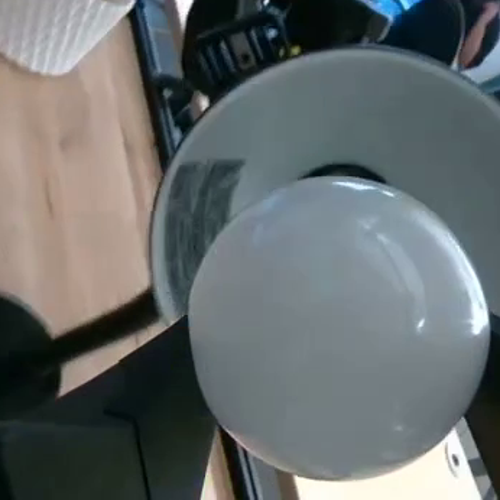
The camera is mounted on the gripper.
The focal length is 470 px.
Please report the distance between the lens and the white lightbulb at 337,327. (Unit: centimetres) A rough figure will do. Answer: 7 centimetres
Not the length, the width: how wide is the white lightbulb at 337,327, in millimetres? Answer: 51 millimetres
